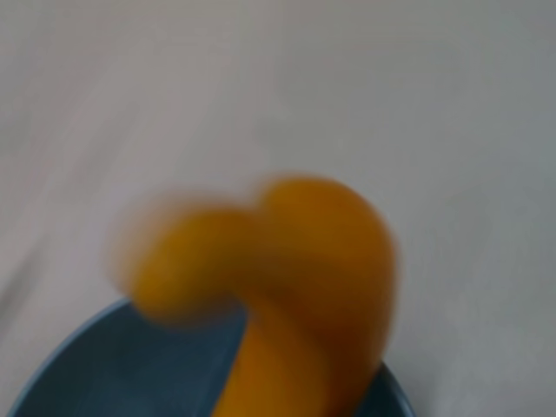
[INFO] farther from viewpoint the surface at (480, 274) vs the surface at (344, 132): The surface at (344, 132).
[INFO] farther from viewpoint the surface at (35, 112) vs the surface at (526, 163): The surface at (35, 112).
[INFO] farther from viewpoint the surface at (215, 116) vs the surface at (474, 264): The surface at (215, 116).
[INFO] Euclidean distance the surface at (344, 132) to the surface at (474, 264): 101 mm.
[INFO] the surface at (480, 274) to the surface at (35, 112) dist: 312 mm.
